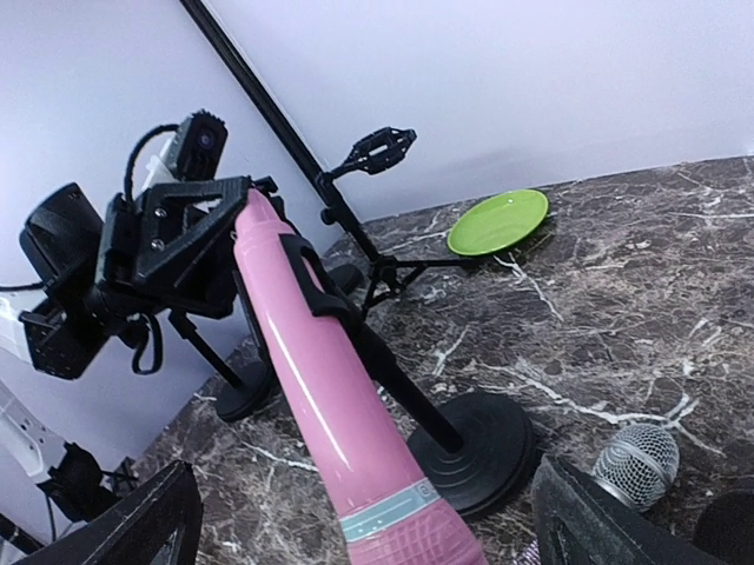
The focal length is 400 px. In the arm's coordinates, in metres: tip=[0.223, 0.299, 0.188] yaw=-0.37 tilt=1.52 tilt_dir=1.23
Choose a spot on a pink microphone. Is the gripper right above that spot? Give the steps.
Pink microphone: pixel (396, 520)
Going straight down, the gripper lands at: (430, 541)
Gap right in the picture ≈ -0.009 m
Gap up in the picture ≈ 0.007 m
Picture right, in the arm's axes = (cos(yaw), sin(yaw)) = (cos(-0.37), sin(-0.37)) = (0.932, -0.362)
Picture up, in the arm's axes = (-sin(yaw), cos(yaw)) = (0.362, 0.932)
Move = gap right × picture right + gap up × picture up = -0.009 × (0.932, -0.362) + 0.007 × (0.362, 0.932) = (-0.006, 0.010) m
Goal = tip + move = (0.223, 0.299) + (-0.006, 0.010) = (0.217, 0.309) m
Length of the move = √((-0.006)² + 0.010²) = 0.012 m
Lined up (within 0.02 m)? 0.012 < 0.02, so yes
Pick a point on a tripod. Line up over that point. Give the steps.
Tripod: pixel (375, 153)
Going straight down, the gripper lands at: (430, 541)
Gap right in the picture ≈ 0.007 m, after correcting for the viewing angle (in raw pixels, the point is left of the landing spot)
Gap up in the picture ≈ 0.441 m
Picture right, in the arm's axes = (cos(yaw), sin(yaw)) = (cos(-0.37), sin(-0.37)) = (0.932, -0.362)
Picture up, in the arm's axes = (-sin(yaw), cos(yaw)) = (0.362, 0.932)
Move = gap right × picture right + gap up × picture up = 0.007 × (0.932, -0.362) + 0.441 × (0.362, 0.932) = (0.166, 0.408) m
Goal = tip + move = (0.223, 0.299) + (0.166, 0.408) = (0.389, 0.707) m
Length of the move = √(0.166² + 0.408²) = 0.440 m
Lined up before the move (within 0.02 m)? 0.440 ≥ 0.02, so no
